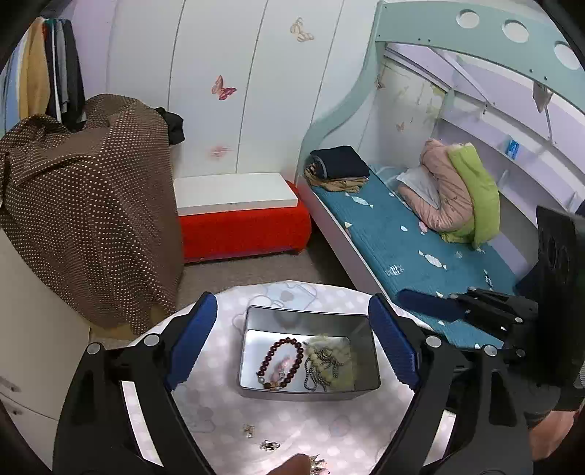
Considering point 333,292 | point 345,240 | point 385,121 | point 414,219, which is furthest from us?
point 385,121

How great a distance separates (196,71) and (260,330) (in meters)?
1.123

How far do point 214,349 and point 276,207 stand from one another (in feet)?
3.023

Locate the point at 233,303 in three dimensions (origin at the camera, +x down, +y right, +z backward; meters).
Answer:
(0.097, -0.085, -0.301)

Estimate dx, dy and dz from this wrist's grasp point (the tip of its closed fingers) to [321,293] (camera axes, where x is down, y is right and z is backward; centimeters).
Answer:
(5.8, 4.4, -21.3)

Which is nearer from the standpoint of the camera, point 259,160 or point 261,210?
point 261,210

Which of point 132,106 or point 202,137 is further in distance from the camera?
point 202,137

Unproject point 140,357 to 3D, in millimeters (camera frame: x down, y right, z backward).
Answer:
(47, -59, -62)

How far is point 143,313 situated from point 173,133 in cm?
74.0

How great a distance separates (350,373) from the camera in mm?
247

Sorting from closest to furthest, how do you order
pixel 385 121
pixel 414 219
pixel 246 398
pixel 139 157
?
pixel 246 398
pixel 139 157
pixel 414 219
pixel 385 121

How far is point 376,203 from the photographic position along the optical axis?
1.204 metres

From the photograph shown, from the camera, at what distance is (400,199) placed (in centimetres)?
132.1

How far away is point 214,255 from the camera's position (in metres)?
1.129

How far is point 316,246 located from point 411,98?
1287mm

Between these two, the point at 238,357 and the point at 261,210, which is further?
the point at 261,210

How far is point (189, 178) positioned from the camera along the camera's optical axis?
3.693 ft

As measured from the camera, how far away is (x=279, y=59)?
881mm

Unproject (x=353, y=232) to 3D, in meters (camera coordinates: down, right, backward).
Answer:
(-0.010, 0.266, -0.971)

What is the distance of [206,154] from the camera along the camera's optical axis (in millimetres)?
1105

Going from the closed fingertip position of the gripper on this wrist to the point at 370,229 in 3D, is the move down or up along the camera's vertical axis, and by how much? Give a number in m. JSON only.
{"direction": "up", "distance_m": 0.063}

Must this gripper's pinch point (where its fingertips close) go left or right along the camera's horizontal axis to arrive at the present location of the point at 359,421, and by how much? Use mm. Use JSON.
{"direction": "right", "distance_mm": 82}

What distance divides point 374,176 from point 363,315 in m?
1.428

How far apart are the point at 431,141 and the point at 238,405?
1541mm

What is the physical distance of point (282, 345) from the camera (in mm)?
266

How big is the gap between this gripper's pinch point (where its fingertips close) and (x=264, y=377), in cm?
17.1

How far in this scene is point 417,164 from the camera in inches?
65.84
